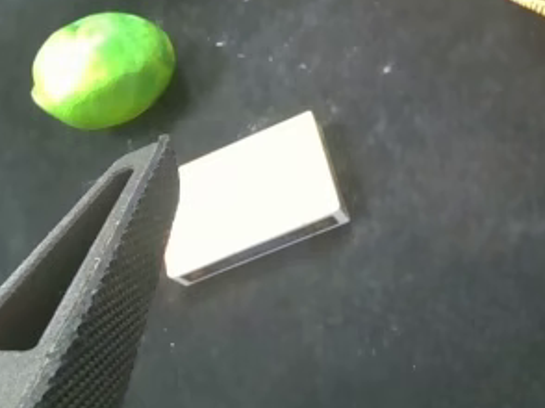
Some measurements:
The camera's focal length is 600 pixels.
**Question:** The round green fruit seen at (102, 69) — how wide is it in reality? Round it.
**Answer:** Just about 8 cm.

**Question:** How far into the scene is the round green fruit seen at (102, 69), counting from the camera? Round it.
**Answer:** About 34 cm.

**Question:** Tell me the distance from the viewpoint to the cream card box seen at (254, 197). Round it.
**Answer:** Somewhere near 31 cm.

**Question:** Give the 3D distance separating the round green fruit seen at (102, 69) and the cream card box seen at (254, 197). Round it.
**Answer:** The distance is about 12 cm.

